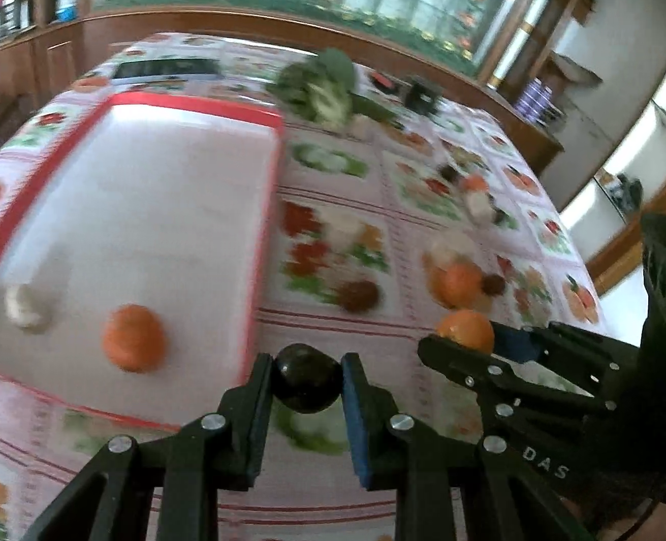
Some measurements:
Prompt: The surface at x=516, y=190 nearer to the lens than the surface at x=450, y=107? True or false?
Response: True

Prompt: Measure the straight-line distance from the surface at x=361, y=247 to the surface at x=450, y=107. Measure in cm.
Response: Straight line: 53.1 centimeters.

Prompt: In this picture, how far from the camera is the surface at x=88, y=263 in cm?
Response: About 16.2 centimeters.

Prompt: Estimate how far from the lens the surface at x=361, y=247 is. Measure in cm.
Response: It's about 25.3 centimeters away.

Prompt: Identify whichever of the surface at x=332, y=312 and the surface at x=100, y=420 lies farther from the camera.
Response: My answer is the surface at x=332, y=312.

